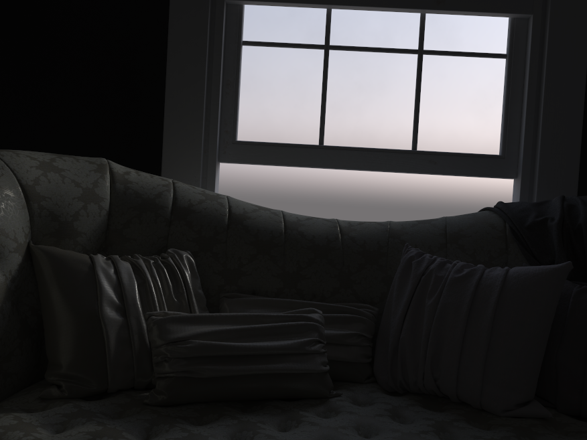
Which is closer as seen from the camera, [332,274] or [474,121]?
[332,274]

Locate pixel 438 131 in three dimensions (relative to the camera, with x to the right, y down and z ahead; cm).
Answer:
(67, -41, 272)

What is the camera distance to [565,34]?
258 centimetres

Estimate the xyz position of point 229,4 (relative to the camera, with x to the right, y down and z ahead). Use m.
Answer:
(-0.29, -0.98, 2.72)

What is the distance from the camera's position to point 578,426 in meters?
1.59

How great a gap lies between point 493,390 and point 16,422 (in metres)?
1.23

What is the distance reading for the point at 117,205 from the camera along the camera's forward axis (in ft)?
6.72

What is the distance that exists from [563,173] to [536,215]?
625 millimetres

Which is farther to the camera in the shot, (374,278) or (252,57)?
(252,57)

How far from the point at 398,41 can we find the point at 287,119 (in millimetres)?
620

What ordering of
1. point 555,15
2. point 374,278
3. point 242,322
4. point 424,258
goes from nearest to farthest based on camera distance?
point 242,322 → point 424,258 → point 374,278 → point 555,15

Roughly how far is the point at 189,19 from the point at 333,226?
3.87 feet

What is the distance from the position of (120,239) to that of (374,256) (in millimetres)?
889

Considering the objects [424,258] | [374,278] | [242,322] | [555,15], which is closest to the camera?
[242,322]

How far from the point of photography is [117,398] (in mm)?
1599

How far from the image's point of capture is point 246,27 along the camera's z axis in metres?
2.75

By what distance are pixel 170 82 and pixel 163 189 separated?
72 cm

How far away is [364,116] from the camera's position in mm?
2733

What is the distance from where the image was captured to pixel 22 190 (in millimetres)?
1814

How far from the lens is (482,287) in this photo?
1760 mm

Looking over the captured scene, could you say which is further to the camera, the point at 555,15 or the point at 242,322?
the point at 555,15

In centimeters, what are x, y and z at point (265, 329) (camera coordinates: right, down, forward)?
(-8, 31, 169)

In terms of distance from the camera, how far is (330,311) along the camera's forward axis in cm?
197
